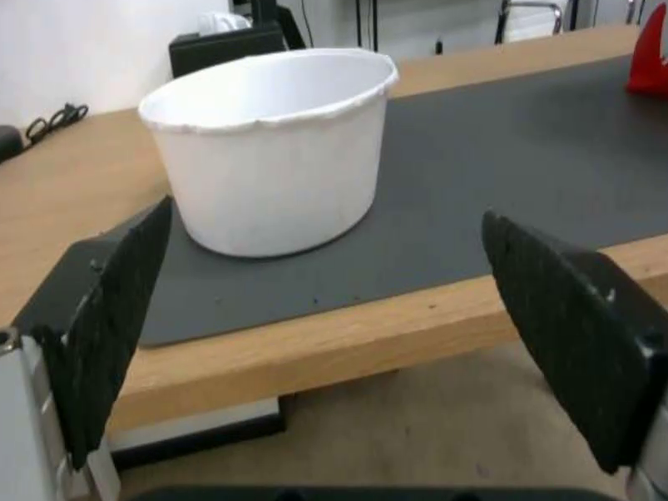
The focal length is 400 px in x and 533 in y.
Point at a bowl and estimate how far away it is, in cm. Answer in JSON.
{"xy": [274, 155], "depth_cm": 27.8}
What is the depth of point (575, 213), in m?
0.325
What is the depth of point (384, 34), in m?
3.030
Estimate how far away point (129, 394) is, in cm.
24.3
